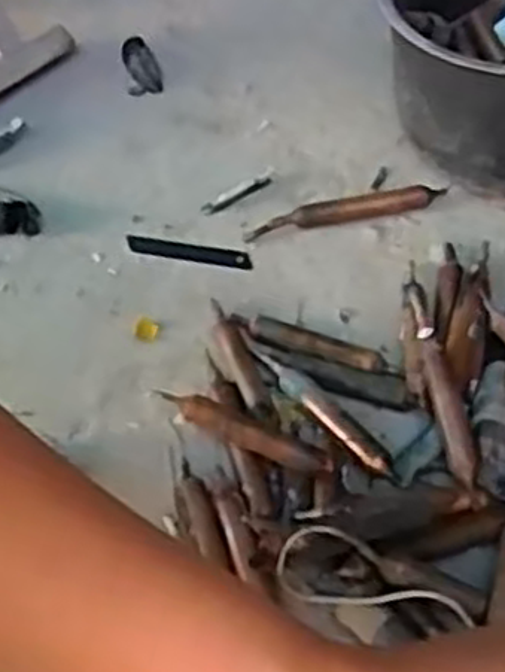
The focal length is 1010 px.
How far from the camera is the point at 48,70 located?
90.8 cm

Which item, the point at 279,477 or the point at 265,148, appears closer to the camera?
the point at 279,477

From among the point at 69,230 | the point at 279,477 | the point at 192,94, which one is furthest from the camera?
the point at 192,94

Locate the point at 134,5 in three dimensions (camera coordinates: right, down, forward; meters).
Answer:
(-0.114, -0.322, 0.972)

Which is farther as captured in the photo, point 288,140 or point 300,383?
point 288,140

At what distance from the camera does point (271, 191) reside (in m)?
0.81

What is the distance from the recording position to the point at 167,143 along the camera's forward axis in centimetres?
85.6

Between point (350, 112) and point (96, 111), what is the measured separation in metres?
0.22

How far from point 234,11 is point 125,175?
0.24m

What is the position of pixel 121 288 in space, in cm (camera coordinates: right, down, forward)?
(-9.6, -3.7, 75.8)

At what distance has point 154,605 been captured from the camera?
0.31 metres

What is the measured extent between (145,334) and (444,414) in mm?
227

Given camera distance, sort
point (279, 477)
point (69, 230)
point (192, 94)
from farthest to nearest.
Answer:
1. point (192, 94)
2. point (69, 230)
3. point (279, 477)

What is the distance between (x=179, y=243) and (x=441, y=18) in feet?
0.94

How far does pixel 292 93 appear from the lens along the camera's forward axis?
88.8 centimetres

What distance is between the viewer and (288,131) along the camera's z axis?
33.92 inches

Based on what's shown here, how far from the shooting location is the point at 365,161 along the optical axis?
824mm

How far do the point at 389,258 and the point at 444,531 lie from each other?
0.757 ft

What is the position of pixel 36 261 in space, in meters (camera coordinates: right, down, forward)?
(-0.161, -0.058, 0.776)

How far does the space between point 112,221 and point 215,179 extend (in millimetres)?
89

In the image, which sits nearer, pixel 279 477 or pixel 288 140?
pixel 279 477

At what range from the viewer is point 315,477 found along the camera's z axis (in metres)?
0.62

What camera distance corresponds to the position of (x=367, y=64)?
36.07 inches
